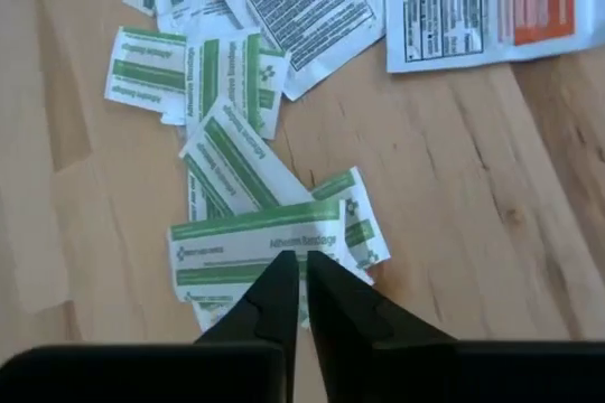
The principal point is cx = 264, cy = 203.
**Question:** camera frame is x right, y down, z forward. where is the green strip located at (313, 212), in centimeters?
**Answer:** [1.6, 0.4, 13.7]

